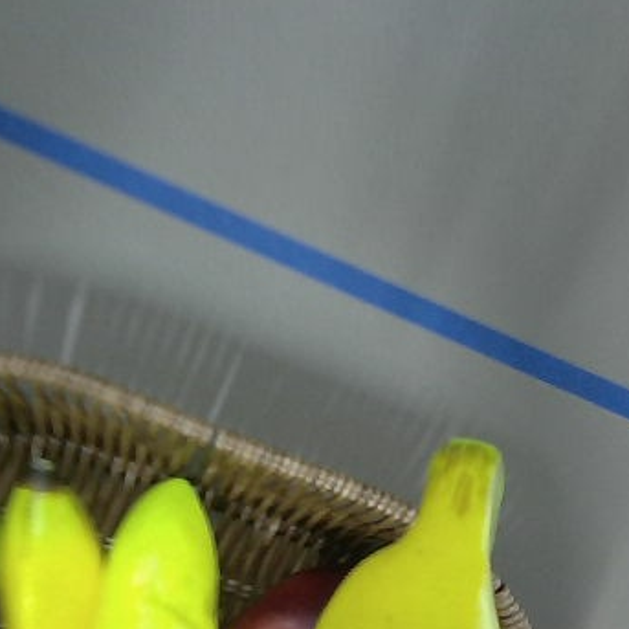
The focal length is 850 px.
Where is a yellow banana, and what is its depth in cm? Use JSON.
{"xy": [50, 547], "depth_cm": 29.1}
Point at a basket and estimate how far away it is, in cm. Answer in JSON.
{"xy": [286, 514], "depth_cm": 32.2}
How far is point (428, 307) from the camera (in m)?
0.347
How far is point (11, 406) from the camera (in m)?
0.305
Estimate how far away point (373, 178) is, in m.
0.341
